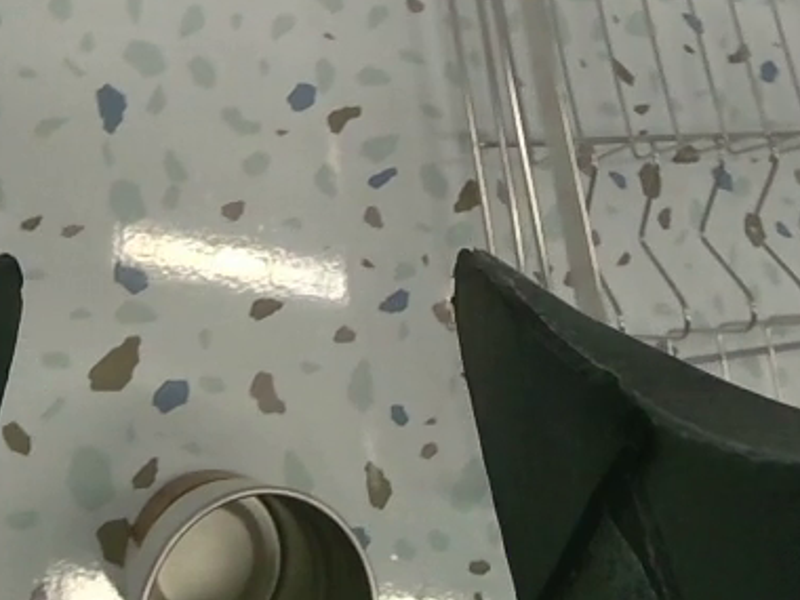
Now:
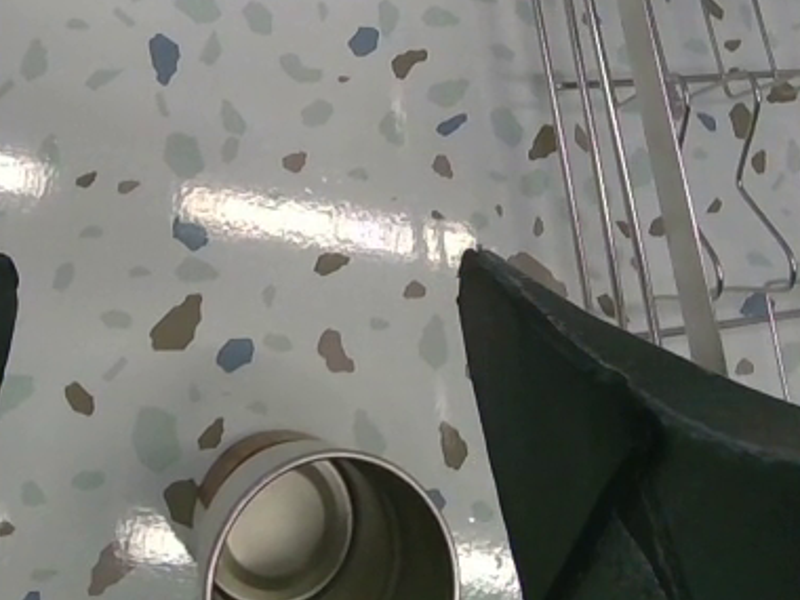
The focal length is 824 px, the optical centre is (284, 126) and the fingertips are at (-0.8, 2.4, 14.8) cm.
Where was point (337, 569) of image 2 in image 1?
out of view
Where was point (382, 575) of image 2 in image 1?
out of view
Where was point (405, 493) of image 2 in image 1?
[331, 531]
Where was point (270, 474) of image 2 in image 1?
[204, 509]
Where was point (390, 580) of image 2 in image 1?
out of view
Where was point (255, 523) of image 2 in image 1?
[186, 561]
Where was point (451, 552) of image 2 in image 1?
[373, 591]
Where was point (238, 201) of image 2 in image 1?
[178, 246]
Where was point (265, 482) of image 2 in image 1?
[199, 516]
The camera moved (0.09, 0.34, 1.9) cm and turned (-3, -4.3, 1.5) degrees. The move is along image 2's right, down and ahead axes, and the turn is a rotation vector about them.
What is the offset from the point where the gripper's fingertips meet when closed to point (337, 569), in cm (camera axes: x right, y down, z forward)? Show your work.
In image 1: out of view, so can't triangulate
Depth by eye ≈ 31.1 cm
Right of the camera ≈ 2.0 cm
Down from the camera ≈ 16.9 cm
From the fingertips = (right, down, depth) − fingertips = (2.0, 16.9, 31.1) − (-0.8, 2.4, 14.8) = (2.8, 14.5, 16.3) cm
Would closing now pinch that exact spot? no
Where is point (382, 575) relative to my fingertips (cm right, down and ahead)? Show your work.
In image 1: out of view, so can't triangulate
Depth by eye ≈ 28.8 cm
Right of the camera ≈ 3.4 cm
Down from the camera ≈ 15.9 cm
From the fingertips = (right, down, depth) − fingertips = (3.4, 15.9, 28.8) − (-0.8, 2.4, 14.8) = (4.2, 13.5, 14.0) cm
Would closing now pinch that exact spot? no
